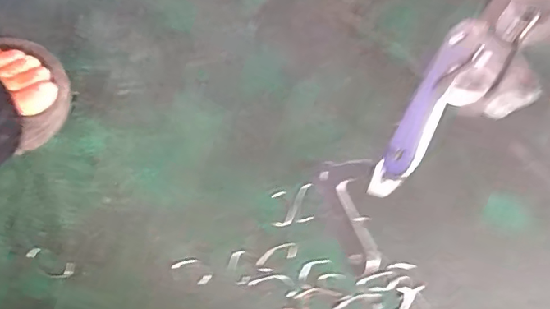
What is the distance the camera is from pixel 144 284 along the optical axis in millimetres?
450

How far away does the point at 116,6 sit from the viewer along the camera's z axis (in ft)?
1.659

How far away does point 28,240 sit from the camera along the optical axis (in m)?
0.452

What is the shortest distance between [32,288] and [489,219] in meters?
0.407

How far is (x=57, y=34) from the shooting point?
491 mm

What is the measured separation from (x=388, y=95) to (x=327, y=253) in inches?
6.34

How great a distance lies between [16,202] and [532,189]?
46.4 cm

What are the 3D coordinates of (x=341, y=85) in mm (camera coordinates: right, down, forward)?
(64, -66, 496)

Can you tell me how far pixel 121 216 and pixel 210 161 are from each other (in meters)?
0.093

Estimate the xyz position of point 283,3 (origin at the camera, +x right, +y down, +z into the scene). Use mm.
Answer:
(9, -149, 511)

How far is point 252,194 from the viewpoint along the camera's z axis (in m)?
0.469

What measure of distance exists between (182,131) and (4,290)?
0.206m

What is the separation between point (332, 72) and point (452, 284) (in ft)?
0.728

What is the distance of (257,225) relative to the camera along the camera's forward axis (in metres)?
0.462

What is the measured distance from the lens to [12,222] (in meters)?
0.455

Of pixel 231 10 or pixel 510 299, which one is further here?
pixel 231 10

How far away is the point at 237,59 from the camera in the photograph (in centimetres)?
49.6

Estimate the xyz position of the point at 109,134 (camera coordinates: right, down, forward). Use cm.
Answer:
(-15.3, -1.9, 47.9)

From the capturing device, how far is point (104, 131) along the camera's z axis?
479mm

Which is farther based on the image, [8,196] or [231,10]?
[231,10]

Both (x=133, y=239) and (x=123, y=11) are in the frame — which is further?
(x=123, y=11)
